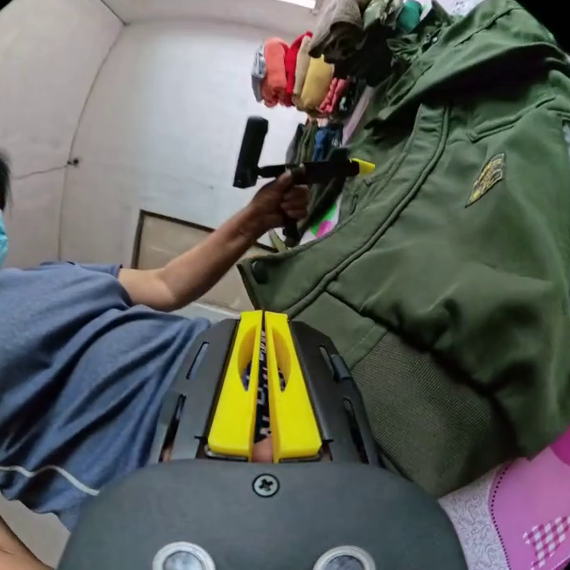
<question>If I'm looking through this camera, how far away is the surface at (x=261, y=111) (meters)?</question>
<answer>2.288 meters</answer>
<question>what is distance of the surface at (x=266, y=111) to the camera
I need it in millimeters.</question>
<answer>2276 millimeters</answer>
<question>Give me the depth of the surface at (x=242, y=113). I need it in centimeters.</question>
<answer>226.9 centimeters</answer>
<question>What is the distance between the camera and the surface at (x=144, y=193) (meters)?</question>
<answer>2.381 meters</answer>
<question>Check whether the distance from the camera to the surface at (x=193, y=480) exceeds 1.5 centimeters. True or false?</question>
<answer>true</answer>
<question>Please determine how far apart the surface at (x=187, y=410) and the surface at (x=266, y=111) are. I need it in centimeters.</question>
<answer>308.5 centimeters</answer>
